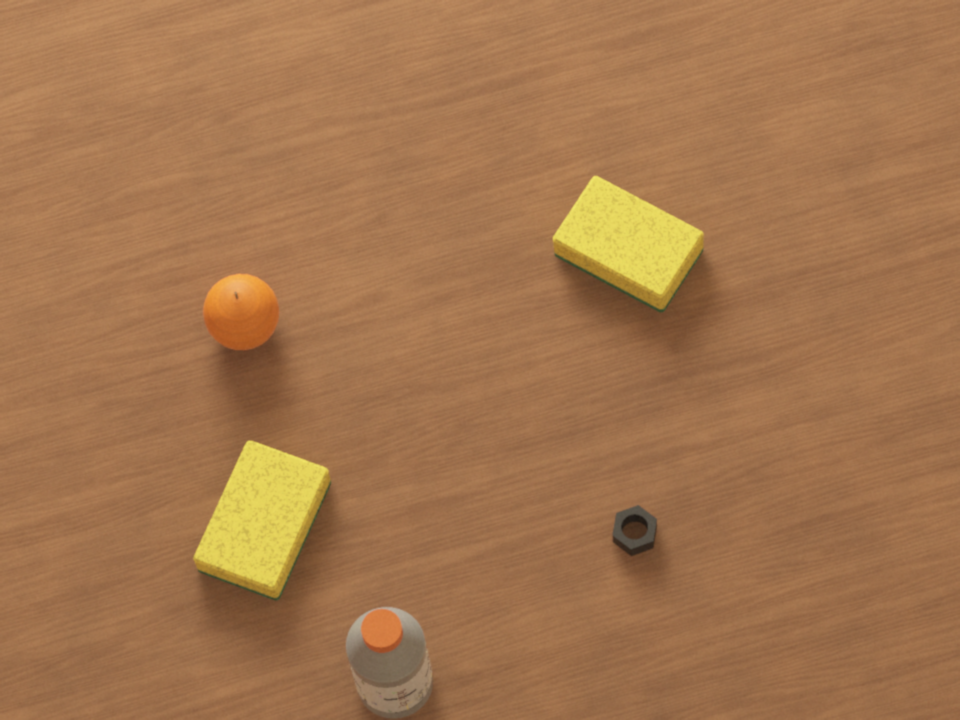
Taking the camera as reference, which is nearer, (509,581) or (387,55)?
(509,581)

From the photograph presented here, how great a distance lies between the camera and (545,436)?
2.904 m

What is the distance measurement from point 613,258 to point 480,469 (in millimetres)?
199

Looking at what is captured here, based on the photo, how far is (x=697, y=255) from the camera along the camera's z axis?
2.947 m

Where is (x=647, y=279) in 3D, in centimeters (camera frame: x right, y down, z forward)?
(13.2, -6.4, 291.7)

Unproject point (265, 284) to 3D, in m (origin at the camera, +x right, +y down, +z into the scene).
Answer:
(-0.170, -0.060, 2.925)

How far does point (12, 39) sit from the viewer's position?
3.071 m

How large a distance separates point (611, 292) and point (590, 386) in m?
0.083

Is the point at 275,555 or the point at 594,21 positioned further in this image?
the point at 594,21

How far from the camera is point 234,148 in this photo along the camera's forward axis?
118.88 inches

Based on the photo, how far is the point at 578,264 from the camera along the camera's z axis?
2949 millimetres

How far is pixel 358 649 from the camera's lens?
2.736 m

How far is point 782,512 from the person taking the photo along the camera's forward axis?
2868 millimetres

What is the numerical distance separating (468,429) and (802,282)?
293 millimetres

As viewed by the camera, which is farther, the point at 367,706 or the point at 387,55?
the point at 387,55

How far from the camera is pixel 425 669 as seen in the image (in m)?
2.772

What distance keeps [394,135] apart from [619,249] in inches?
8.75
